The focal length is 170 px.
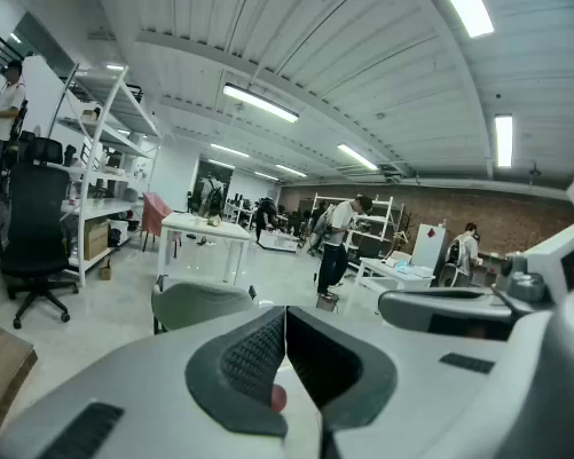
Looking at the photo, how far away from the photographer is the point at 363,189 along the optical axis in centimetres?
491.5

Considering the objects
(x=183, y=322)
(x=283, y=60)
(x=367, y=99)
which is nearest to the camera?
(x=183, y=322)

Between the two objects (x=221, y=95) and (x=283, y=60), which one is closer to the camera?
(x=283, y=60)

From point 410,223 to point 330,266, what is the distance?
2623 millimetres

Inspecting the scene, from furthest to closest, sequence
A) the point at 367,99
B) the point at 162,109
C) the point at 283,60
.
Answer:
1. the point at 162,109
2. the point at 367,99
3. the point at 283,60

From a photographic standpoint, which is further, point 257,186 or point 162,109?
point 257,186

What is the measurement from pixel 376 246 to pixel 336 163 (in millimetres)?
2701

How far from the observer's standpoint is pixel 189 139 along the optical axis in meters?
4.452

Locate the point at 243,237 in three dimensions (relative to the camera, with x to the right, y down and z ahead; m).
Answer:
(-0.410, 0.078, 1.594)

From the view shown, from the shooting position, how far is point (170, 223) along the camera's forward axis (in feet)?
4.188

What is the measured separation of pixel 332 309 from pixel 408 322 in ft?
6.596

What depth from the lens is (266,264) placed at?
130.15 inches

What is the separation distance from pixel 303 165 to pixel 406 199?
3072 millimetres

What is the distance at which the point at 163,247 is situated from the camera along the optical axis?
131.1 centimetres

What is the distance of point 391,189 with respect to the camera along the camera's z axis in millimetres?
4200

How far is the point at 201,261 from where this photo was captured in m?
2.574

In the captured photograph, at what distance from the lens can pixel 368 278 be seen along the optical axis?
1.798 m

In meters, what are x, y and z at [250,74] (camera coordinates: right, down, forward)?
(-0.465, -1.999, 1.722)

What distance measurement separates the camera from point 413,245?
326.6 centimetres

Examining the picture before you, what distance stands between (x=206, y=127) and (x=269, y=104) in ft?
10.246

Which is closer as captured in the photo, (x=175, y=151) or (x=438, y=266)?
(x=438, y=266)

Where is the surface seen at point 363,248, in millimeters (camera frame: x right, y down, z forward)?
(1743, 453, 3747)

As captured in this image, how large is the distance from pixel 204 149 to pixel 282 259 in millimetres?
3978
